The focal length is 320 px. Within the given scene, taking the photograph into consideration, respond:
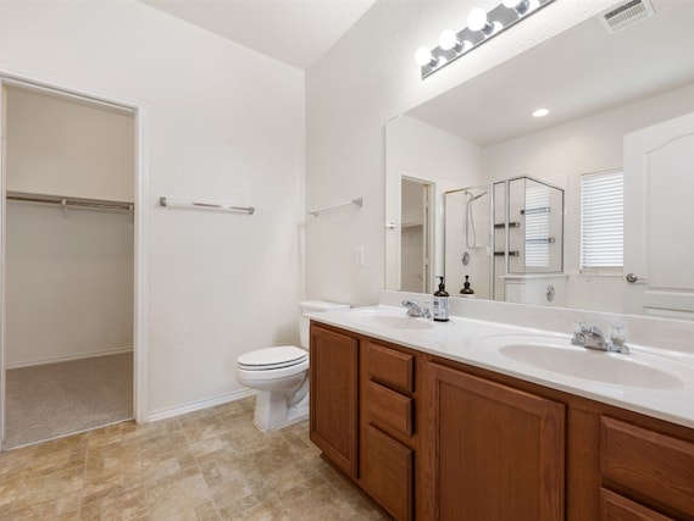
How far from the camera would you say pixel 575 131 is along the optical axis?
118 centimetres

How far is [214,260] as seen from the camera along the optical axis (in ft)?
7.98

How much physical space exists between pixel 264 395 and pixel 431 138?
1867mm

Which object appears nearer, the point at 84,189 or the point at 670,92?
the point at 670,92

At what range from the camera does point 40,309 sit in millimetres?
3294

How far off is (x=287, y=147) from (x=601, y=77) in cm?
222

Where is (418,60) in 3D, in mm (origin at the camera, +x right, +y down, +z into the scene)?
(395, -1083, 1698)

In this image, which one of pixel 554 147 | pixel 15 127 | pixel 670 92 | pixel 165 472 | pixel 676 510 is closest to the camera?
pixel 676 510

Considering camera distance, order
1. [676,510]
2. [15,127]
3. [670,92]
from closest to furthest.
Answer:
[676,510], [670,92], [15,127]

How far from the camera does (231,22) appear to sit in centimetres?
230

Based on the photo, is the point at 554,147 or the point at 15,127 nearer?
the point at 554,147

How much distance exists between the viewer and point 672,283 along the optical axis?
0.96m

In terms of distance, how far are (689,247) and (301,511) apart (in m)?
1.72

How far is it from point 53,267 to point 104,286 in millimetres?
454

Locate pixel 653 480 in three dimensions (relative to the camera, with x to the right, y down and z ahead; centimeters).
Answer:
(59, 42, 58)

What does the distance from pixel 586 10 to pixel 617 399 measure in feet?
4.40

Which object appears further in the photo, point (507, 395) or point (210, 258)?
point (210, 258)

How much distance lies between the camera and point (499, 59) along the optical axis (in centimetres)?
139

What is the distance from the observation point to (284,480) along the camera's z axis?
156cm

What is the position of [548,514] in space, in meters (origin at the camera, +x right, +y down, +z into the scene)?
(0.48, 0.61, 0.74)

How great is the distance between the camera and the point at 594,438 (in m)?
0.67

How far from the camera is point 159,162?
2.21 meters

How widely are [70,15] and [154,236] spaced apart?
135cm
